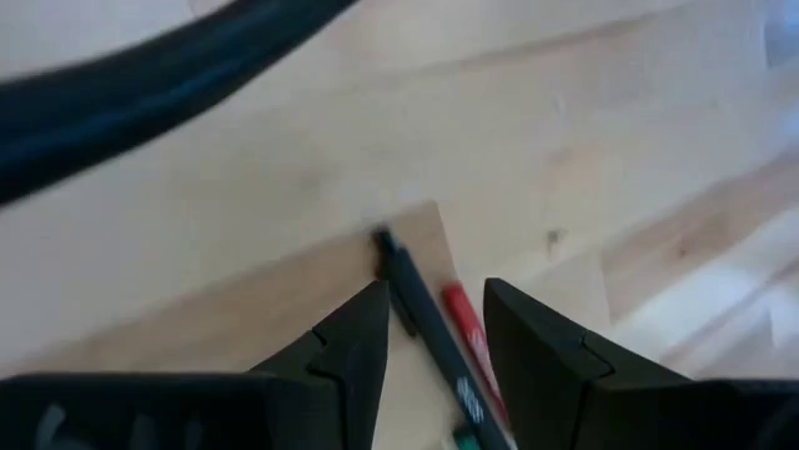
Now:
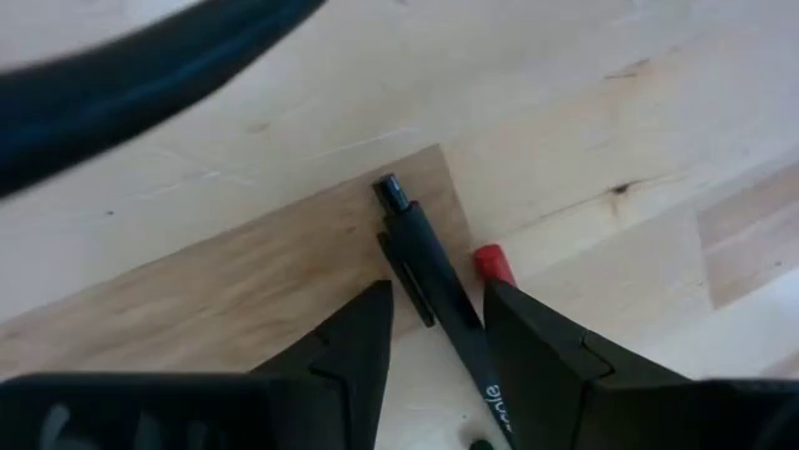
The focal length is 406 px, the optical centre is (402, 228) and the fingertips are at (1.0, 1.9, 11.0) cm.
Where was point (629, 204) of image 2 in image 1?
[558, 247]
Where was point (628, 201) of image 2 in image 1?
[557, 246]
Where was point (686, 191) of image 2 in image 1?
[594, 238]
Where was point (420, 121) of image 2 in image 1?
[415, 184]
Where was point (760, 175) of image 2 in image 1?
[644, 226]
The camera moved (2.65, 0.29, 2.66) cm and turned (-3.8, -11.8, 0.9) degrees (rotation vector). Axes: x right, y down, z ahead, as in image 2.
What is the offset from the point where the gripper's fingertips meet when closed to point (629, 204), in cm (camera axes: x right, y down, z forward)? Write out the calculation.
In image 1: (558, 247)
Lens distortion: small
With the camera's turn undone = (558, 247) rotated by (3.8, 11.8, -0.9) degrees = (664, 217)
Disparity in x = 664 − 629 = 35 px
Pixels from centre = 664 − 402 = 262 px
Depth = (focal length × move right − pixels from centre × move ahead) / disparity = (406 × 2.65 − 262 × 2.66) / 35 = (1075.9 − 696.92) / 35 = 378.98 / 35 = 10.8 cm
Right of the camera = (x − centre x) × depth / focal length = (629 − 402) × 10.8 / 406 = 6.0 cm
Down from the camera = (y − centre y) × depth / focal length = (204 − 228) × 10.8 / 406 = -0.6 cm
Offset = (right, down, depth) − fingertips = (6.0, -0.6, 10.8) − (1.0, 1.9, 11.0) = (5.0, -2.5, -0.2) cm
Between the fingers? no
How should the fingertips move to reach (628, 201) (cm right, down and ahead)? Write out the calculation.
In image 1: (557, 246)
Lens distortion: small
With the camera's turn undone = (557, 246) rotated by (3.8, 11.8, -0.9) degrees = (663, 216)
Disparity in x = 663 − 628 = 35 px
Pixels from centre = 663 − 402 = 261 px
Depth = (focal length × move right − pixels from centre × move ahead) / disparity = (406 × 2.65 − 261 × 2.66) / 35 = (1075.9 − 694.26) / 35 = 381.64 / 35 = 10.9 cm
Right of the camera = (x − centre x) × depth / focal length = (628 − 402) × 10.9 / 406 = 6.1 cm
Down from the camera = (y − centre y) × depth / focal length = (201 − 228) × 10.9 / 406 = -0.7 cm
Offset = (right, down, depth) − fingertips = (6.1, -0.7, 10.9) − (1.0, 1.9, 11.0) = (5.1, -2.6, -0.1) cm
Between the fingers? no
